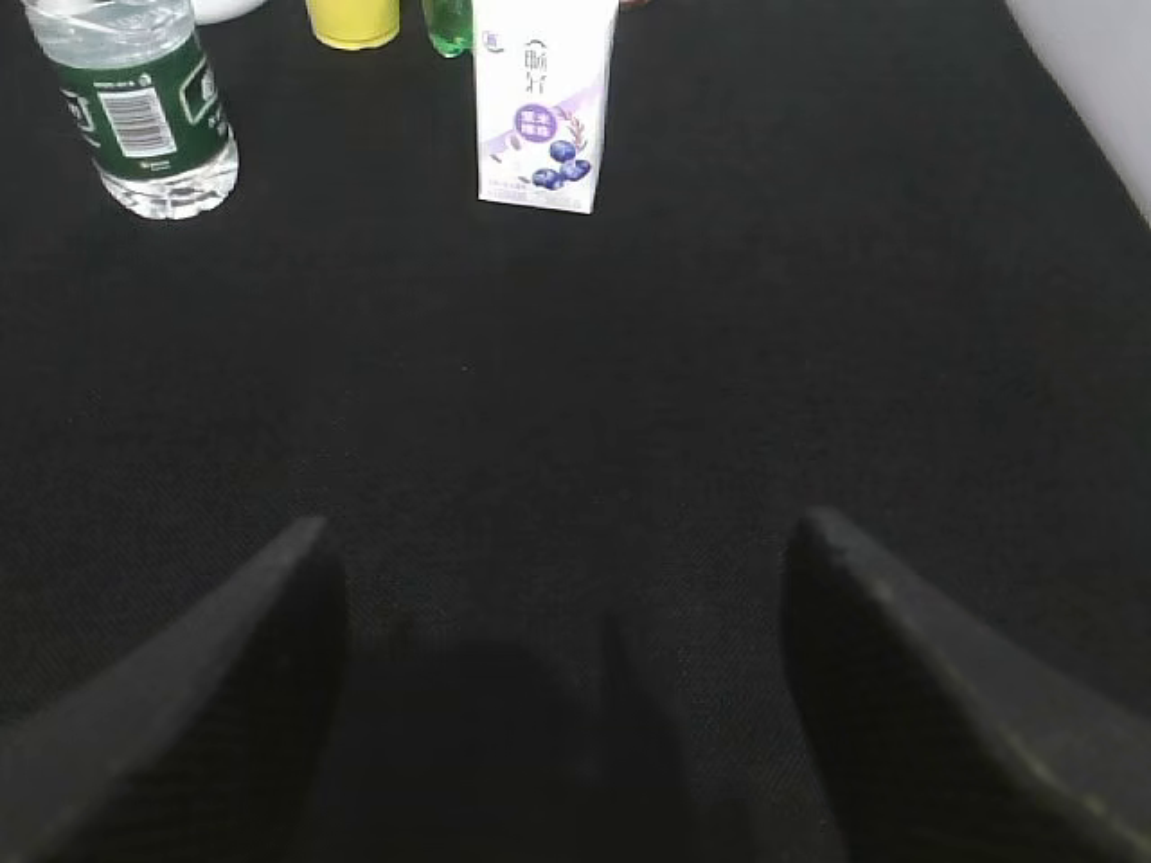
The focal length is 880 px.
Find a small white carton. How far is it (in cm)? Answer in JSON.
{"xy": [542, 49], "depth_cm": 32.9}
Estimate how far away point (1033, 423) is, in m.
0.331
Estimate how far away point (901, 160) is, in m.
0.427
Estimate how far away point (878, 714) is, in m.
0.090
